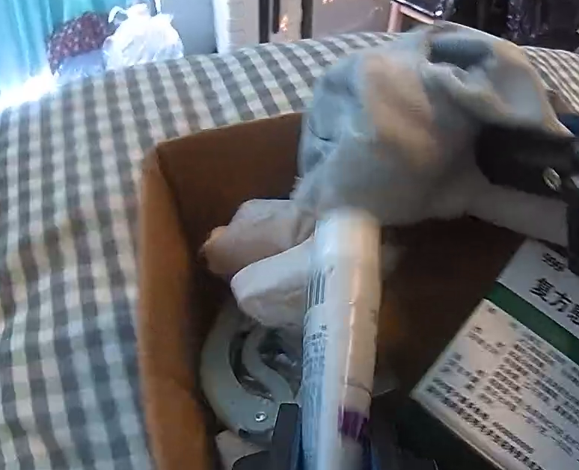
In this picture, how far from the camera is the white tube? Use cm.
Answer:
11 centimeters
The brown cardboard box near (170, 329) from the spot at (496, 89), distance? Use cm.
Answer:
12 centimeters
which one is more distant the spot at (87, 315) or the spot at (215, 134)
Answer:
the spot at (87, 315)
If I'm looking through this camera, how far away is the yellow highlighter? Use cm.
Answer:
not in the image
